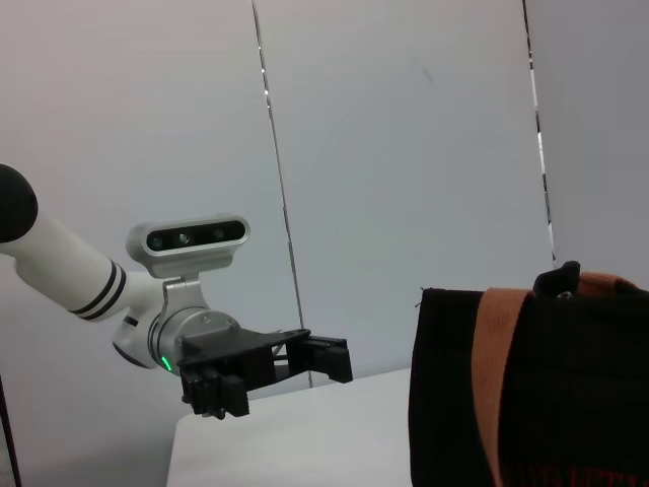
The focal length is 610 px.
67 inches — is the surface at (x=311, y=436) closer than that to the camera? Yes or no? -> yes
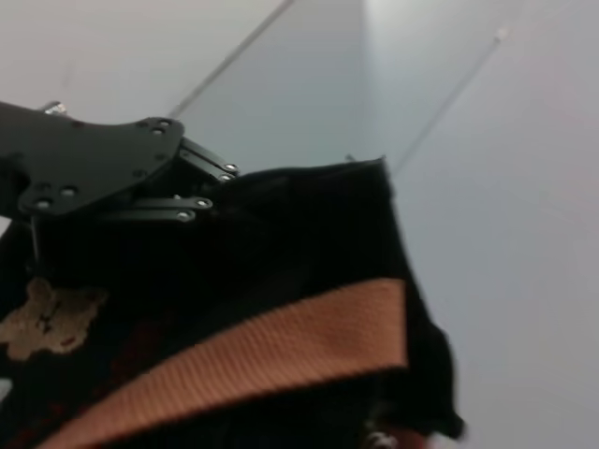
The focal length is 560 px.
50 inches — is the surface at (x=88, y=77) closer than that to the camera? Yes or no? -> yes
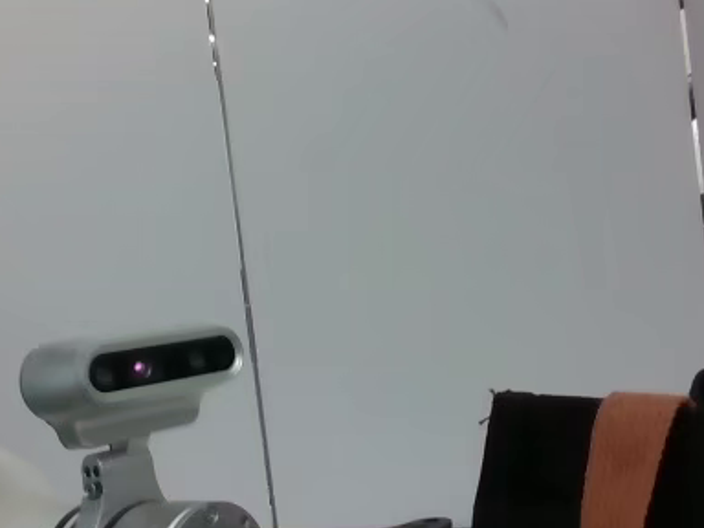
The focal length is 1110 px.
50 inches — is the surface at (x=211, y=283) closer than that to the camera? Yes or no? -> yes
